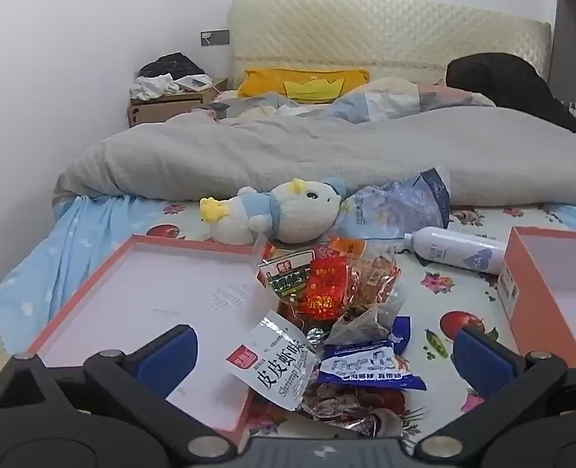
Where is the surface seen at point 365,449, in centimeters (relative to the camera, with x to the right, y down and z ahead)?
(1.2, 3.6, 5.8)

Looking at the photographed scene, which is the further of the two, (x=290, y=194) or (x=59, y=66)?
(x=59, y=66)

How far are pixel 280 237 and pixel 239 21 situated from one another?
175.3 cm

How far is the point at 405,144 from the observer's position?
37.15 inches

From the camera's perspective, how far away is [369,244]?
2.195ft

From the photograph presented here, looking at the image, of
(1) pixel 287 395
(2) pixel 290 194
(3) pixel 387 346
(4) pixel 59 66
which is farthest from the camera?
(4) pixel 59 66

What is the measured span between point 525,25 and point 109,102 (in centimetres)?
223.2

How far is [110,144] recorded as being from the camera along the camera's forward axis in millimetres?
907

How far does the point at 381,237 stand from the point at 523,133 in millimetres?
634

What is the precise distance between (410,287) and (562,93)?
2105mm

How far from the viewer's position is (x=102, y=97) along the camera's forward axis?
1597 mm

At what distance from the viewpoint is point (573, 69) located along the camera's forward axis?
1745mm

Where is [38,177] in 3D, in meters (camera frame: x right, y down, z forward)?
(-0.915, -0.205, 1.225)

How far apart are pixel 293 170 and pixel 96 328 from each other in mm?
508

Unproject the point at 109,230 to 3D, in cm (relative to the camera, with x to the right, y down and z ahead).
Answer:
(-37.2, -0.9, 76.2)

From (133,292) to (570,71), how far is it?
247.2 cm

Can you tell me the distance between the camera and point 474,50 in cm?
182.1

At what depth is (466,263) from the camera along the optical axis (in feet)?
2.021

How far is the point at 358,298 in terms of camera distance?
56.8 centimetres

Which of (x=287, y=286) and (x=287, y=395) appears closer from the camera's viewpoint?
(x=287, y=395)

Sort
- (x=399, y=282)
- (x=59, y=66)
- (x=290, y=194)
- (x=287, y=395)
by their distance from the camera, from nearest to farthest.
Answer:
(x=287, y=395) < (x=399, y=282) < (x=290, y=194) < (x=59, y=66)

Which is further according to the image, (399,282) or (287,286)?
(399,282)

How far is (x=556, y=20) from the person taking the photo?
1634 millimetres
